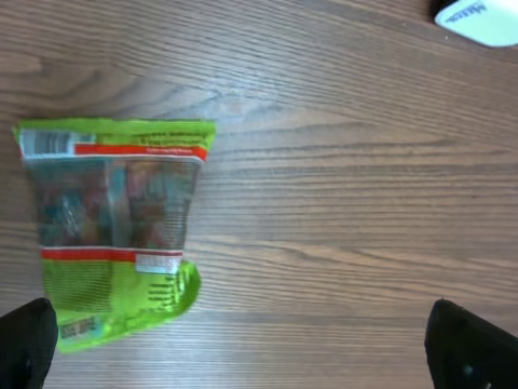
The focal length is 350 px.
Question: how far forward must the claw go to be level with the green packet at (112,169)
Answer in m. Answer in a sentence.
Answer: Only counting the approach direction, the green packet at (112,169) is forward of the fingertip plane by 0.155 m.

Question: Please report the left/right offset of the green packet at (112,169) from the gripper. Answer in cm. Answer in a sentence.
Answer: In the left-right direction, the green packet at (112,169) is displaced from the claw by 8.4 cm left.

